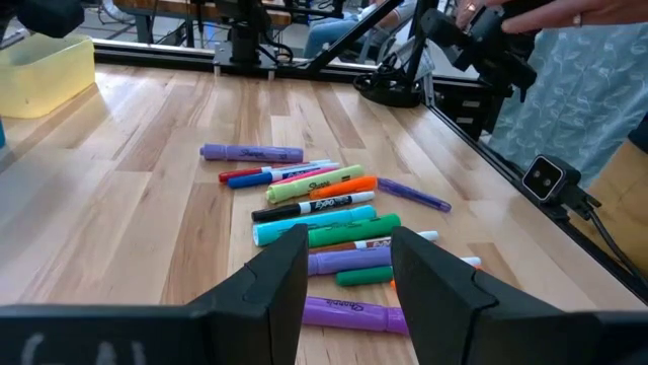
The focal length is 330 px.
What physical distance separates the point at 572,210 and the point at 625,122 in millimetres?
2388

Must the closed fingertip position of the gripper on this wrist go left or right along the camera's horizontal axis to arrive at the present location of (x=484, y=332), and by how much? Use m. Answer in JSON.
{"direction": "right", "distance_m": 0.018}

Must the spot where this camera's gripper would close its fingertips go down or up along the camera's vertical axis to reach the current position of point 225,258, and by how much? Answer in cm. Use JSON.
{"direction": "down", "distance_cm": 4.1}

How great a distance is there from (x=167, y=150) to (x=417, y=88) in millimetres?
514

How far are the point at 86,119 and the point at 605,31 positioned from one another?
9.587 ft

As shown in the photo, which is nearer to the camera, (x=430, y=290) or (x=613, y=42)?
(x=430, y=290)

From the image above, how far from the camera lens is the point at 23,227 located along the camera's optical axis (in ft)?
0.896

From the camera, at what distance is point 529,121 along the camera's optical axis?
2.710 m

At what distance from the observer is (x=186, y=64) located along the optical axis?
2.230 feet

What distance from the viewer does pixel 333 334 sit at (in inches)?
9.13

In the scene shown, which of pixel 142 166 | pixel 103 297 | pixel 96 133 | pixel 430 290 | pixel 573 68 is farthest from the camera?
pixel 573 68

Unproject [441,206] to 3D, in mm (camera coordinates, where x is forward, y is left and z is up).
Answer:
(370, -131, -23)

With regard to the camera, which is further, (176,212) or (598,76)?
(598,76)

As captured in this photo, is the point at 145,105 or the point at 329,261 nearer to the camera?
the point at 329,261

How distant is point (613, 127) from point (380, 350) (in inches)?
106.44

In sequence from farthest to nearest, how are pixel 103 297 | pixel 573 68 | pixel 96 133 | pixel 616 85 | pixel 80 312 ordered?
pixel 573 68, pixel 616 85, pixel 96 133, pixel 103 297, pixel 80 312

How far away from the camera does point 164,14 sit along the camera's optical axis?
1.618m

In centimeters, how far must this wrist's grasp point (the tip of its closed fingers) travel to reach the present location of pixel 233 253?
19.7

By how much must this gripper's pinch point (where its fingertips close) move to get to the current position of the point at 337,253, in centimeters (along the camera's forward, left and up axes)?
(16.7, 0.0, -3.8)

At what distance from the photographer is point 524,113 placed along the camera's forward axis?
8.982ft

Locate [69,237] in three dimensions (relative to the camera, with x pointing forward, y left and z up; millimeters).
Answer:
(270, 214, -43)

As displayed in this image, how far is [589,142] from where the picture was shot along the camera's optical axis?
226.7 cm

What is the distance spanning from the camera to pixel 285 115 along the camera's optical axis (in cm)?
54.7

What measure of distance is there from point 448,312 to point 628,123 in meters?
2.774

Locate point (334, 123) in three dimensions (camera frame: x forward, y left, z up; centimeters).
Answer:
(54.6, -1.4, 10.4)

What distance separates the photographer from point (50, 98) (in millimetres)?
440

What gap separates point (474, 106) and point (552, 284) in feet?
2.092
